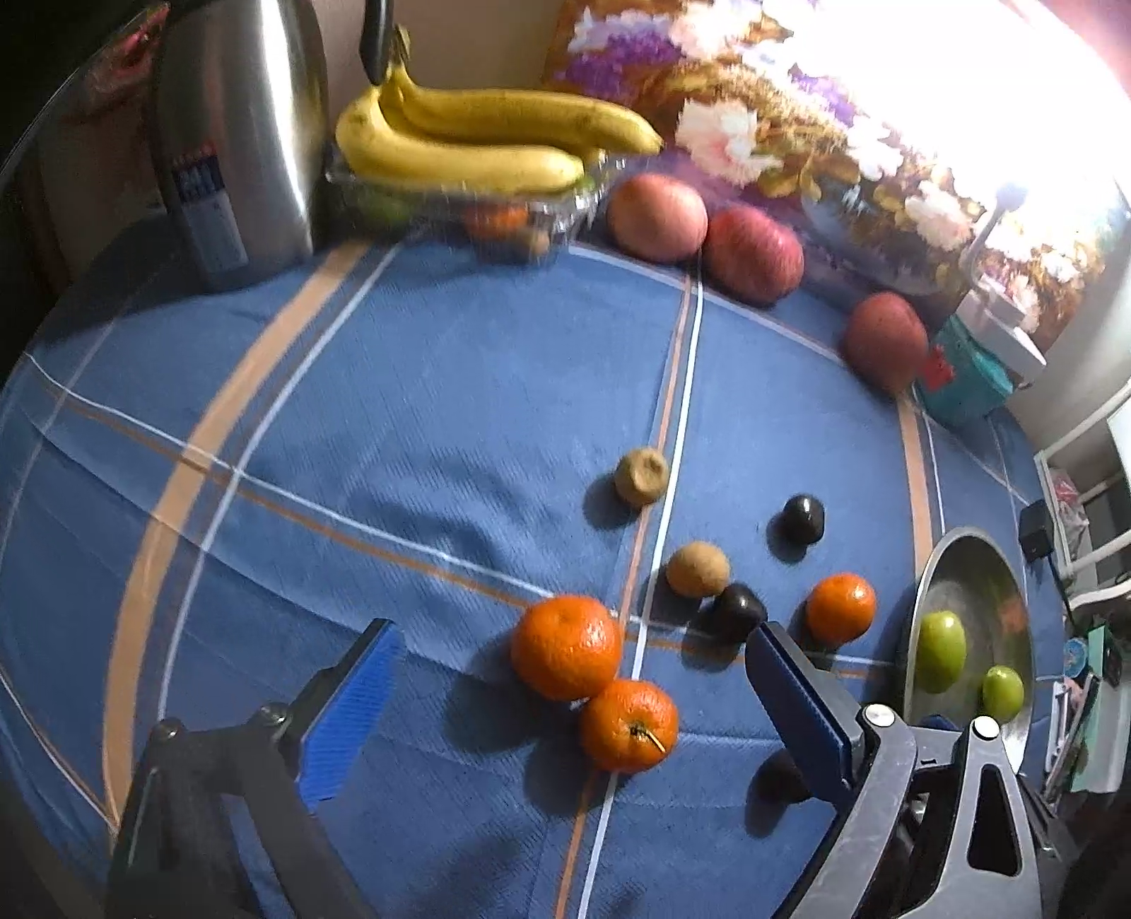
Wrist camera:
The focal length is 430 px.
(1) When handing tools across in bottom-to-top image order, which of the steel kettle at (268, 189) or the orange at (567, 640) passes over first?
Solution: the orange
(2) With x increasing toward the image's left edge, which of the steel kettle at (268, 189) or the orange at (567, 640) has the smaller x?
Solution: the orange
(3) If this photo were cut into a left photo and a right photo, which one, left or right, would the steel kettle at (268, 189) mostly fit into?
Solution: left
